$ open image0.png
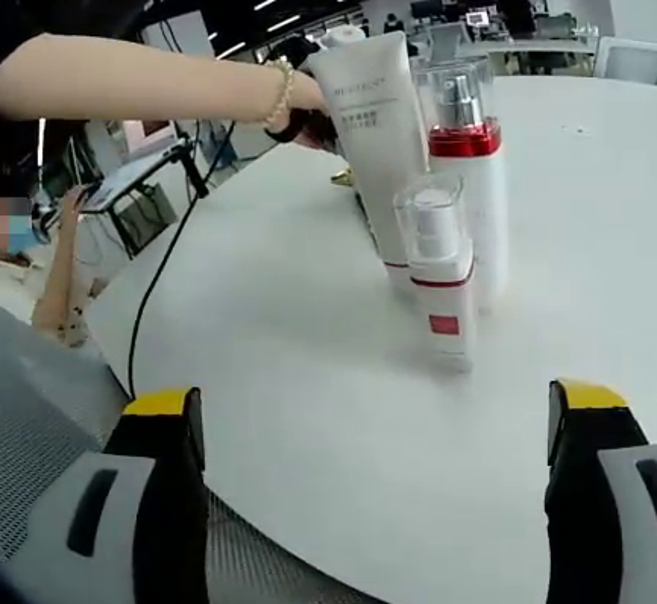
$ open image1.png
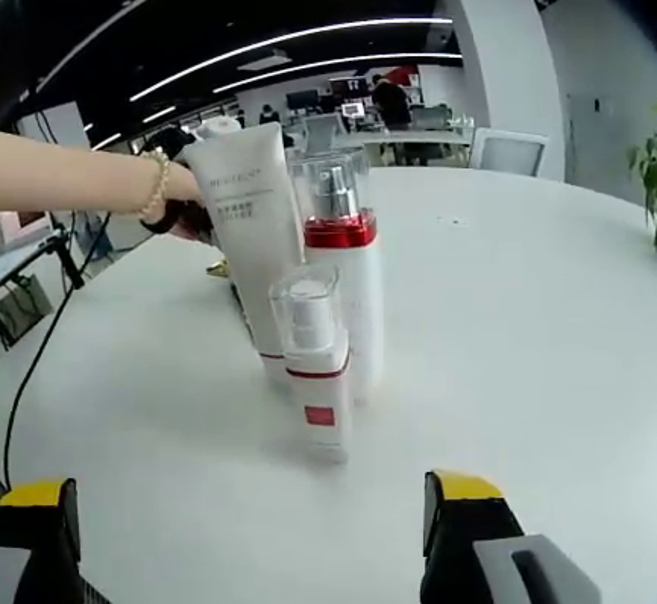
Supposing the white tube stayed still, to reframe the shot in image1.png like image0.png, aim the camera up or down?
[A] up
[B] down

[B]

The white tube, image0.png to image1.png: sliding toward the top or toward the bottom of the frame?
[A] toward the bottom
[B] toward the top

[A]

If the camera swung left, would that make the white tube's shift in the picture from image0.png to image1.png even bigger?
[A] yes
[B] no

[B]

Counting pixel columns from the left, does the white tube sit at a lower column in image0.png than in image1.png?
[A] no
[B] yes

[A]

